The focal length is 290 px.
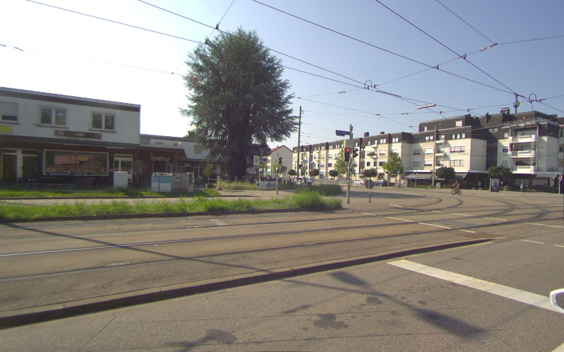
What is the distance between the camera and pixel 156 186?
20640 mm

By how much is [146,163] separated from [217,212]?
68.3ft

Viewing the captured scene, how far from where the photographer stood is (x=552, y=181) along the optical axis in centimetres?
5611

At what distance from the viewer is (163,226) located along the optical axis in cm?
812

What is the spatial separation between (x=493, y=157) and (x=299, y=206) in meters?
64.1

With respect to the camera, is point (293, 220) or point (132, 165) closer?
point (293, 220)

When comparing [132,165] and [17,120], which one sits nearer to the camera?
[17,120]

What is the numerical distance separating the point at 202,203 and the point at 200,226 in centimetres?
273

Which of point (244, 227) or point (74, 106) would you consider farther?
point (74, 106)

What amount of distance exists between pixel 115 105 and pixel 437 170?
57.1m

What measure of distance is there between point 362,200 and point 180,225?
1298cm

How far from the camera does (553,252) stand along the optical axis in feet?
20.4

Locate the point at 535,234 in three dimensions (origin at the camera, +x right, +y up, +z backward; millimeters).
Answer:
(7179, -1547, -8260)

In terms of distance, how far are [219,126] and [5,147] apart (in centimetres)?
1858

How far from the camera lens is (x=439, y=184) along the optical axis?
191 ft

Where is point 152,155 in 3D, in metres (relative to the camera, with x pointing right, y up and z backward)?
(-12.95, 2.12, -28.52)

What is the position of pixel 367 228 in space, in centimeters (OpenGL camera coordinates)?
(249, -146, -863)

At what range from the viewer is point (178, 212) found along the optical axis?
10270 mm

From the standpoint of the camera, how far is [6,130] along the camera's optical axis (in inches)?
820

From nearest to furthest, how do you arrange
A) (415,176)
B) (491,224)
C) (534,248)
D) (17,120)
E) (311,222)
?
(534,248) → (311,222) → (491,224) → (17,120) → (415,176)

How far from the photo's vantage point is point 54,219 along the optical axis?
27.4 ft

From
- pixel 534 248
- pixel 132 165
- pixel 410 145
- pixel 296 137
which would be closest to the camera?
pixel 534 248

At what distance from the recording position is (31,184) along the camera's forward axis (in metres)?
21.3
